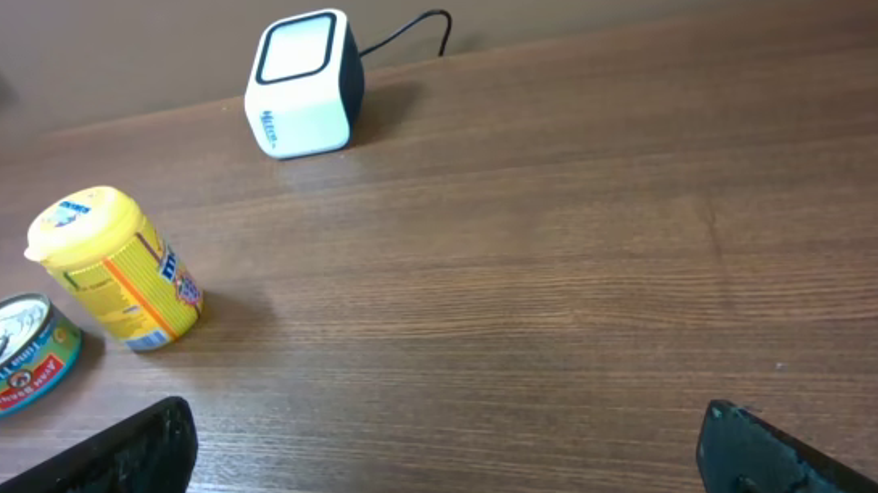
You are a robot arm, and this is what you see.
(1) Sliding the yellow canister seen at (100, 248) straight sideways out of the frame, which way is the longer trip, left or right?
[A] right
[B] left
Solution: A
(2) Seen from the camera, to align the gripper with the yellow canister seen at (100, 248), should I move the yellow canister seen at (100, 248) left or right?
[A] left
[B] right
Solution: B
